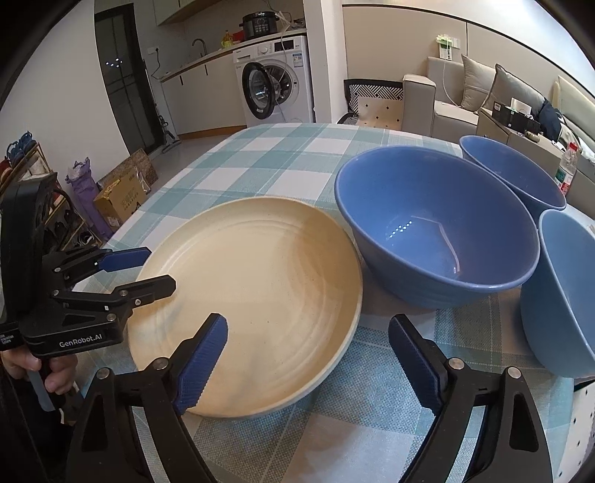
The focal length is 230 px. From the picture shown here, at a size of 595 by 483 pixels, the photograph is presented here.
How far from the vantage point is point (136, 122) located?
5.166 ft

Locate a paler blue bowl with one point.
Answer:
(565, 297)

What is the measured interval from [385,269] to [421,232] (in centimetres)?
10.7

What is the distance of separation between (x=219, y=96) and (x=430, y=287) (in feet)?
7.632

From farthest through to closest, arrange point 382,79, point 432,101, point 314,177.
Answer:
point 382,79
point 432,101
point 314,177

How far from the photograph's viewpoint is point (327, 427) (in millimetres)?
121

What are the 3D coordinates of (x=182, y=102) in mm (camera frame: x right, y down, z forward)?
(-1360, -1665, 1750)

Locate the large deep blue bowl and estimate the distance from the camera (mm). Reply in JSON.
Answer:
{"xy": [439, 230], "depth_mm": 199}

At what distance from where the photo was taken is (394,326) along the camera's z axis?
0.100 metres

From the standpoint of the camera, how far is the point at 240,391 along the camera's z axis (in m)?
0.126

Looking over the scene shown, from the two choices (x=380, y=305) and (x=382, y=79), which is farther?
(x=382, y=79)

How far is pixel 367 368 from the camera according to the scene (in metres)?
0.147

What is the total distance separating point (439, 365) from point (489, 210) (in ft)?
0.566

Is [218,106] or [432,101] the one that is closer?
[432,101]

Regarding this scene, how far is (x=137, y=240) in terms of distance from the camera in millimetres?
277

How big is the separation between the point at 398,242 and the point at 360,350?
0.104 metres

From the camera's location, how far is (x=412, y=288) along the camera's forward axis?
119 mm

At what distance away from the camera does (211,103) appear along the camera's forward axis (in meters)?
1.695

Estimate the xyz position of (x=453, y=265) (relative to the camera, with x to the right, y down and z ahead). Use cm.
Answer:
(13.3, 0.8, 17.8)
